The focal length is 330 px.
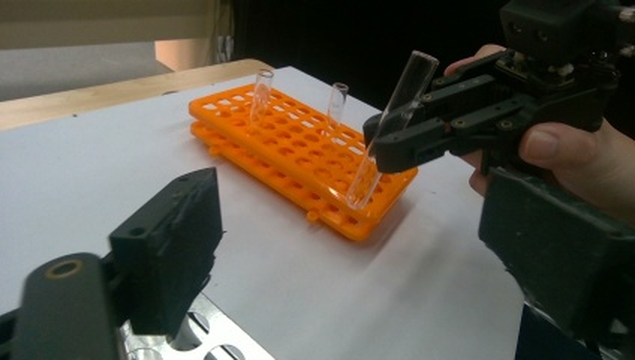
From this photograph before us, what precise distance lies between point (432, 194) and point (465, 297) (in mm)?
148

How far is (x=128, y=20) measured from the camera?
1439 mm

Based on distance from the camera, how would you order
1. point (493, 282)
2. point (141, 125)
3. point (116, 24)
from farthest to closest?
point (116, 24) → point (141, 125) → point (493, 282)

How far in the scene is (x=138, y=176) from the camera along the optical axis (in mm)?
323

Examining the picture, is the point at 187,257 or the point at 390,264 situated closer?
the point at 187,257

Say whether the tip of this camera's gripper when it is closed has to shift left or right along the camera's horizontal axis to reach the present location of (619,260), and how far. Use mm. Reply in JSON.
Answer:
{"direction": "right", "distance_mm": 49}

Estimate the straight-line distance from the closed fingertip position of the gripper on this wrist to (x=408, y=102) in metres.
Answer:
0.090

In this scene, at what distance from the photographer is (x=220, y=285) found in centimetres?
25.0

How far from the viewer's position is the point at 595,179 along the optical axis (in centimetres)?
19.5

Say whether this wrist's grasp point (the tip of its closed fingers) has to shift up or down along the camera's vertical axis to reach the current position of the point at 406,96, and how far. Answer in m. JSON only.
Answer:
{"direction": "up", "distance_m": 0.047}

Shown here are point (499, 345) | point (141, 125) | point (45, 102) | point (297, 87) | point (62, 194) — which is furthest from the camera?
point (297, 87)

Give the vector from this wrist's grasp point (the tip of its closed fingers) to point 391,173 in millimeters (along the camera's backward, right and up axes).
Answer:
(-72, 32, 6)

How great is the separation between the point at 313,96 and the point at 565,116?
1.397 ft

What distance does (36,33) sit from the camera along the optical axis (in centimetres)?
123.2

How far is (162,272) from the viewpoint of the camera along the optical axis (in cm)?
7.0

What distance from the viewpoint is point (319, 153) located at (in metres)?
0.340

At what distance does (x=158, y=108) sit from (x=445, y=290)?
1.321ft

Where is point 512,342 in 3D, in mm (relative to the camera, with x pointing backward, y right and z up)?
(-264, 160, -133)

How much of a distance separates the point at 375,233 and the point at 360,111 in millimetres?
278

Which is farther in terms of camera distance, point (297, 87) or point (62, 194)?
point (297, 87)

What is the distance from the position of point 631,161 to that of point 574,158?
57mm

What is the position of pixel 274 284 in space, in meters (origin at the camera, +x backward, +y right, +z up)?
(-0.261, -0.034, -0.083)

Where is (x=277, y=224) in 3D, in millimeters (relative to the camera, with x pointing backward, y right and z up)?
(-313, -38, -42)

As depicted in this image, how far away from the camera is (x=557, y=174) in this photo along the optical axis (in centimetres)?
20.6

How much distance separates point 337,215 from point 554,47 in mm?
204

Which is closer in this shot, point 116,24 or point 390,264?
point 390,264

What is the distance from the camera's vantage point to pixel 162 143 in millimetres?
373
